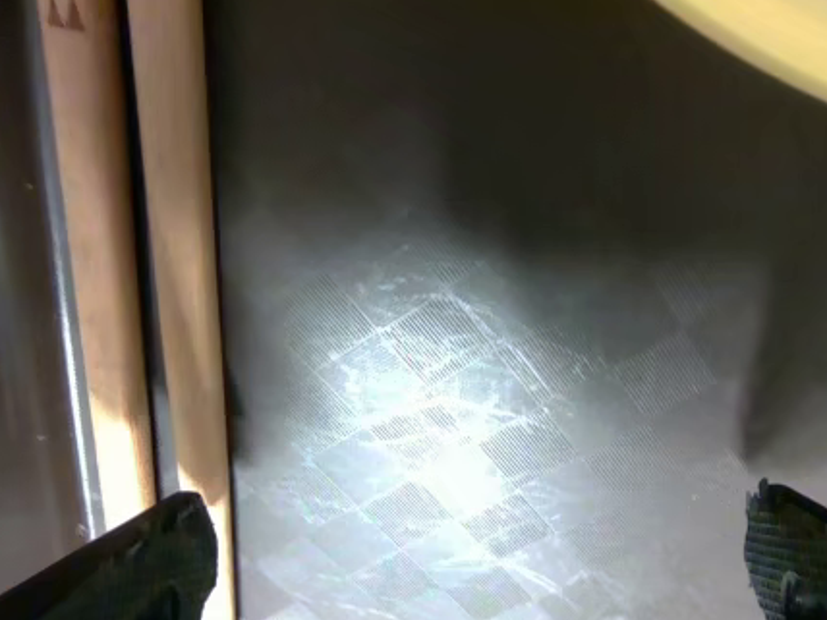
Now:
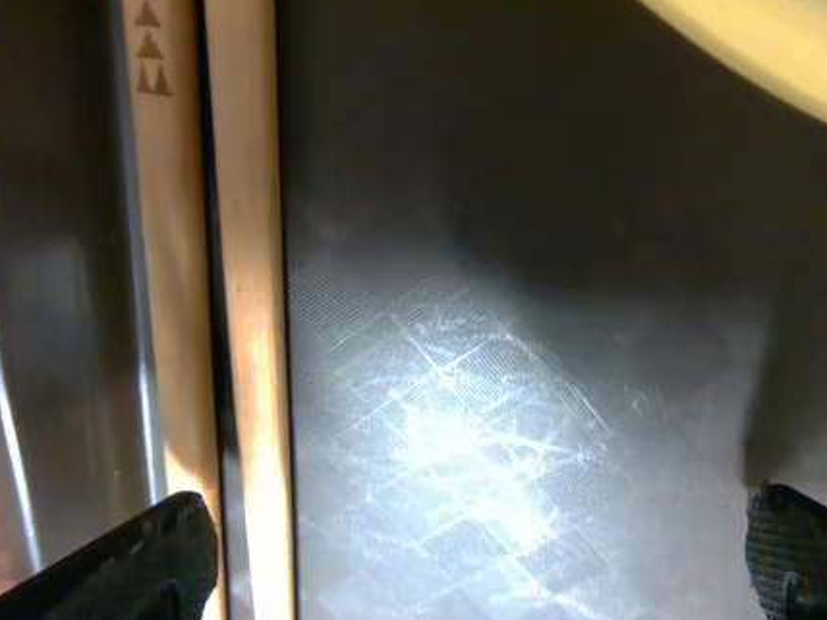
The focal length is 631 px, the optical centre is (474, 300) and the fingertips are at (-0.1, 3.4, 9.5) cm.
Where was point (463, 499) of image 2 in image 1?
[405, 463]
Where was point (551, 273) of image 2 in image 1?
[500, 231]
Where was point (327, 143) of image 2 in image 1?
[260, 91]
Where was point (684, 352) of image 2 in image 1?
[629, 314]
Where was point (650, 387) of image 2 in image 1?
[593, 349]
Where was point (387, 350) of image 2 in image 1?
[325, 309]
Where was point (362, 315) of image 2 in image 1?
[297, 273]
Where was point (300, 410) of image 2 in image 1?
[234, 372]
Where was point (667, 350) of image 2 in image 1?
[615, 312]
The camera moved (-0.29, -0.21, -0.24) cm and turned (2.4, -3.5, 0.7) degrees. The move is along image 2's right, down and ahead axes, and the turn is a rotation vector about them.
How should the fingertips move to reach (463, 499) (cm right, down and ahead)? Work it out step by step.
Match in image 1: (405, 463)
Lens distortion: small
Without the rotation = (405, 463) rotated by (-2.4, 3.5, -0.7) degrees = (445, 491)
Disparity in x = 445 − 463 = -18 px
Pixels from centre = 445 − 474 = -29 px
Depth = (focal length × move right − pixels from centre × move ahead) / disparity = (631 × (-0.29) − (-29) × (-0.24)) / (-18) = (-182.99 − 6.96) / (-18) = -189.95 / (-18) = 10.6 cm
Right of the camera = (x − centre x) × depth / focal length = (463 − 474) × 10.6 / 631 = -0.2 cm
Down from the camera = (y − centre y) × depth / focal length = (499 − 300) × 10.6 / 631 = 3.3 cm
From the fingertips = (right, down, depth) − fingertips = (-0.2, 3.3, 10.6) − (-0.1, 3.4, 9.5) = (-0.1, -0.1, 1.1) cm
If I closed now, would that point be between the fingertips? maybe
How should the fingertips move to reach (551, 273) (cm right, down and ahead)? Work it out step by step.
Match in image 1: (500, 231)
Lens distortion: small
Without the rotation = (500, 231) rotated by (-2.4, 3.5, -0.7) degrees = (538, 257)
Disparity in y = 257 − 273 = -16 px
Pixels from centre = 257 − 300 = -43 px
Depth = (focal length × move down − pixels from centre × move ahead) / disparity = (631 × (-0.21) − (-43) × (-0.24)) / (-16) = (-132.51 − 10.32) / (-16) = -142.83 / (-16) = 8.9 cm
Right of the camera = (x − centre x) × depth / focal length = (551 − 474) × 8.9 / 631 = 1.1 cm
Down from the camera = (y − centre y) × depth / focal length = (273 − 300) × 8.9 / 631 = -0.4 cm
From the fingertips = (right, down, depth) − fingertips = (1.1, -0.4, 8.9) − (-0.1, 3.4, 9.5) = (1.2, -3.8, -0.6) cm
If I closed now, would that point be between the fingertips? no
